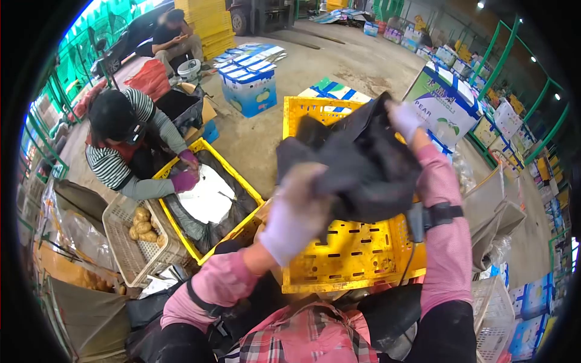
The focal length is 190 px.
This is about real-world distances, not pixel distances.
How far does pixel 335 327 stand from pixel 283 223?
0.695ft

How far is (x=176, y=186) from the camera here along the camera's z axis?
72.8 cm

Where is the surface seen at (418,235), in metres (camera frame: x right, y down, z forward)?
(0.199, 0.065, 0.258)

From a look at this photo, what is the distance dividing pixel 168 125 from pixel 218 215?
509 mm

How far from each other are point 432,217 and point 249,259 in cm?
29.1

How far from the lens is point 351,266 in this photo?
1.788 feet

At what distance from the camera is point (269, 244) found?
23.8 centimetres

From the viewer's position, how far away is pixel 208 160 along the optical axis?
2.895 feet

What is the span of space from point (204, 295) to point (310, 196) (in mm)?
224

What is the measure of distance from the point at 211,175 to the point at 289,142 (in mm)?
554

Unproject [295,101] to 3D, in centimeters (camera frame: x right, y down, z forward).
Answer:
(-1.3, -32.5, 58.6)

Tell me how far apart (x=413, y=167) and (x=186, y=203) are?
923mm

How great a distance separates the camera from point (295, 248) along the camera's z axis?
0.758 ft

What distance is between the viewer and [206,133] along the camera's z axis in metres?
1.08

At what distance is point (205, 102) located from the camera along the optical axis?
87.8 cm

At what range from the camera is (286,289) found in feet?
1.04

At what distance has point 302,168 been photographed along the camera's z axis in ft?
0.79

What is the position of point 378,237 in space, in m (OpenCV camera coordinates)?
(0.275, 0.143, 0.591)
